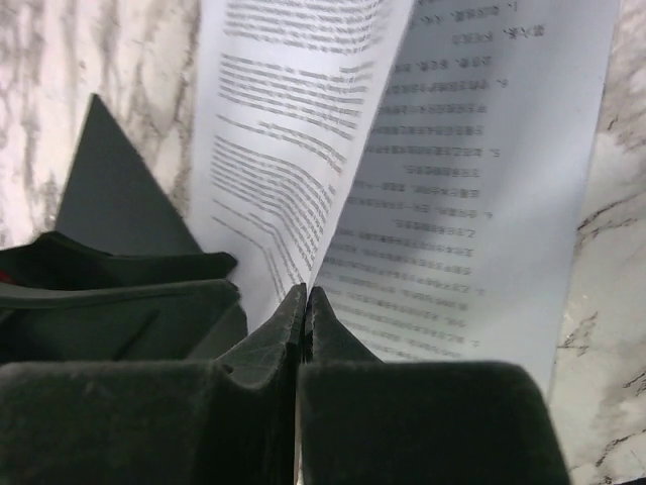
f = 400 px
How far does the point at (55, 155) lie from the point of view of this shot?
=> about 39 centimetres
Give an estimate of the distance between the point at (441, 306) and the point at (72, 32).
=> about 36 centimetres
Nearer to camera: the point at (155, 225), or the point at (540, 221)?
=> the point at (540, 221)
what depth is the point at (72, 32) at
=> about 32 centimetres
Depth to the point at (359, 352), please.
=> about 9 centimetres
